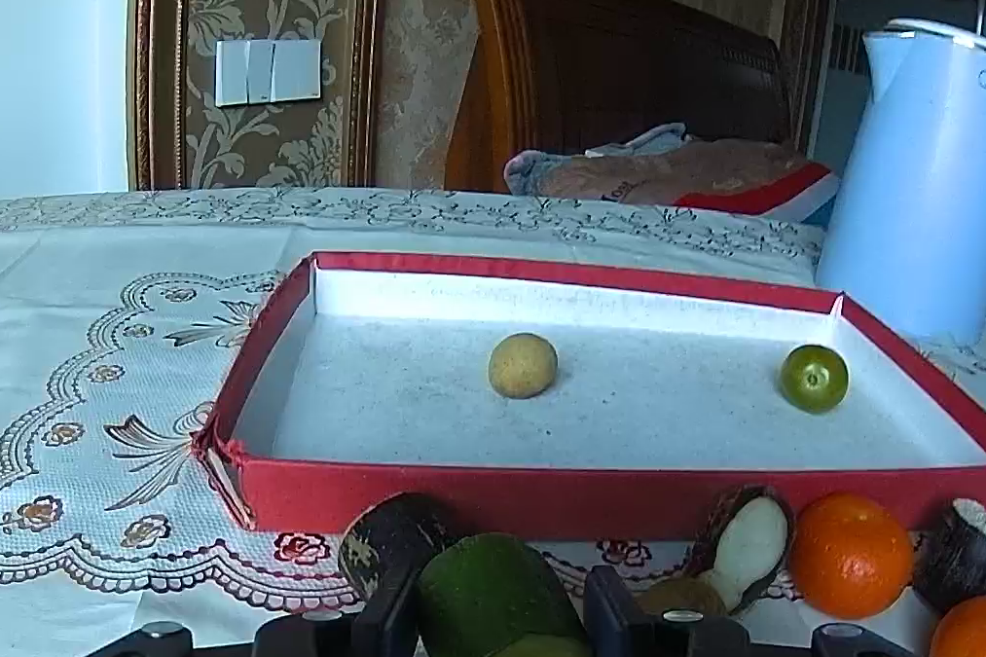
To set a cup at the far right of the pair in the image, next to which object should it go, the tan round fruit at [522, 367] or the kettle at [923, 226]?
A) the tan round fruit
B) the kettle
B) the kettle
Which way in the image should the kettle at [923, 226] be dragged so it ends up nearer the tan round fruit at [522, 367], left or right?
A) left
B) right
A) left
